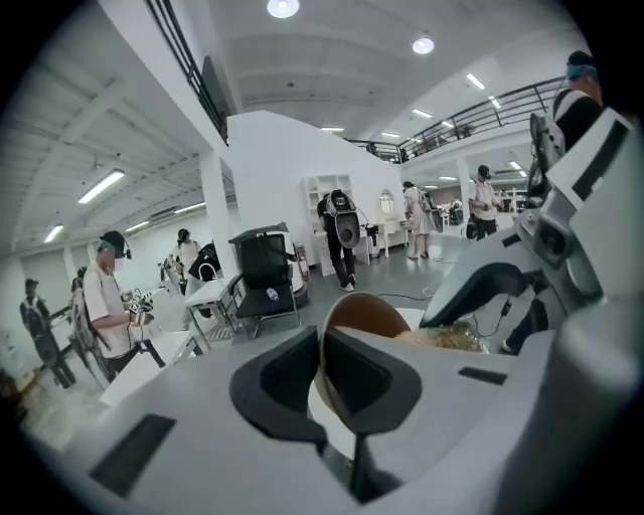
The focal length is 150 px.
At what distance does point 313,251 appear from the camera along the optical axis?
3.218 m

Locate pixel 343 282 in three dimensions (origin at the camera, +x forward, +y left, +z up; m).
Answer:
(2.150, -0.335, -0.402)

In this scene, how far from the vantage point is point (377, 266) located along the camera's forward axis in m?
2.841

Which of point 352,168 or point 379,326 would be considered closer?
point 379,326

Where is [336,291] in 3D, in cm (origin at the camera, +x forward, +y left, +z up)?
(215.9, -23.5, -53.7)

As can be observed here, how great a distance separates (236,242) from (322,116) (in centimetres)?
702.6

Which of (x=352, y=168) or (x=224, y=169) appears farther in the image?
(x=352, y=168)

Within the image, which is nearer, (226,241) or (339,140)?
(226,241)

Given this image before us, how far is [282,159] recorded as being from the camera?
2719 mm

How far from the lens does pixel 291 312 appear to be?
70.35 inches

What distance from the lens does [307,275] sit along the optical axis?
2579 mm

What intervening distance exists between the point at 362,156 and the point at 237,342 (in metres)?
4.216

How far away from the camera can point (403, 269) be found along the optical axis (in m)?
2.486

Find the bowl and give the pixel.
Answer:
[371,315]

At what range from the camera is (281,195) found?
111.61 inches

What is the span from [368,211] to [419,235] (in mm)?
1264

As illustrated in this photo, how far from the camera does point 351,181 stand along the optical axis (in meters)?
3.197

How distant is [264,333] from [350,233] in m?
1.651
